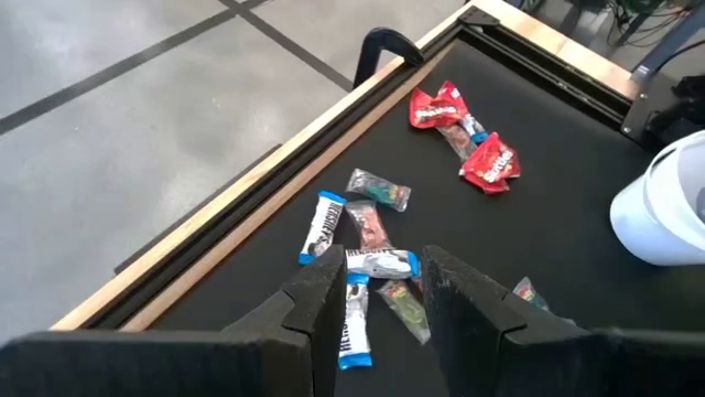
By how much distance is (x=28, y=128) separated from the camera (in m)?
1.40

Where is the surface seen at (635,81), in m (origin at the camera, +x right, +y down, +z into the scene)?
(0.515, -0.221, 0.647)

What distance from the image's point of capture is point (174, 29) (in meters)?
1.80

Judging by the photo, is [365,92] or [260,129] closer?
[365,92]

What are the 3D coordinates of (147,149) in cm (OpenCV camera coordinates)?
(-83.6, -21.0, 142.6)

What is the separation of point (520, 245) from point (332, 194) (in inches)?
9.42

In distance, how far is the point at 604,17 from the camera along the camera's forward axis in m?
2.17

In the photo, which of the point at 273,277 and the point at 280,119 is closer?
the point at 273,277

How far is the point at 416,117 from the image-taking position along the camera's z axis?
50.7 cm

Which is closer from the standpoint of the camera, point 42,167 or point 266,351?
point 266,351

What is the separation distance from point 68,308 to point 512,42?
140.8 cm

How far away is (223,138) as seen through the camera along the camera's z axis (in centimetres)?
150.9

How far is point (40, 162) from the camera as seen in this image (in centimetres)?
133.1

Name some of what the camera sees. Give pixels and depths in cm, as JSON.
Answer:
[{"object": "red group", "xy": [490, 164], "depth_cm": 47.4}]

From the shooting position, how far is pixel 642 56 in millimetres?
2110

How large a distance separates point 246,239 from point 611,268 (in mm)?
444

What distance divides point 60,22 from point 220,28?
746mm

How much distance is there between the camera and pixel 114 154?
1.39 metres
